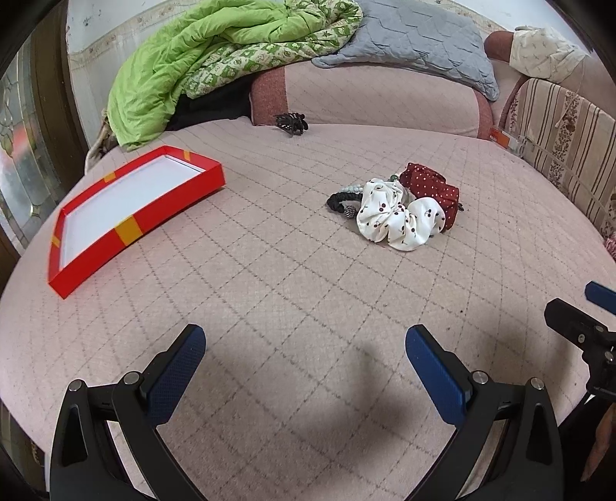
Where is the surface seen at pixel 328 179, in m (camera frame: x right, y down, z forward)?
(0.032, -0.110, 0.318)

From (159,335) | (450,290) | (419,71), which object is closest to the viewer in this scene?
(159,335)

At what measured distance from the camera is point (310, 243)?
0.762 feet

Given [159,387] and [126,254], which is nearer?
[159,387]

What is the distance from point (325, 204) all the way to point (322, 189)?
35mm

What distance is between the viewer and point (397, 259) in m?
0.214

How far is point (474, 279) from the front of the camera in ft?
0.626

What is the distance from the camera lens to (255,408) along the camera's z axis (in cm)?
12.7

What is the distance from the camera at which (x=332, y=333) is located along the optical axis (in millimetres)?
164

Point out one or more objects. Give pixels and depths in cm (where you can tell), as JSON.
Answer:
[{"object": "black hair tie", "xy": [342, 202]}, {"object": "bed", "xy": [289, 269], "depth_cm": 20.9}, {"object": "white scrunchie", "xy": [396, 219], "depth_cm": 20.6}, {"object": "red dotted scrunchie", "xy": [435, 189], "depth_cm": 21.7}, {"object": "green quilt", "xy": [200, 62]}, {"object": "red tray", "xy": [130, 208], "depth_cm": 28.0}]

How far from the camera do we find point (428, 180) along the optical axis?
222 millimetres

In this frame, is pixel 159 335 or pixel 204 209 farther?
pixel 204 209

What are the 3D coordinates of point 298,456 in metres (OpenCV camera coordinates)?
(-0.004, 0.119, 0.105)

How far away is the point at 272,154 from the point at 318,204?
0.180m

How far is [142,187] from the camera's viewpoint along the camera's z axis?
0.322 meters

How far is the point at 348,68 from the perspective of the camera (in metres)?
0.483

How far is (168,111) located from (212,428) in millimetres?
733

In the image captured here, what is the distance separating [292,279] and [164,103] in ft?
2.189
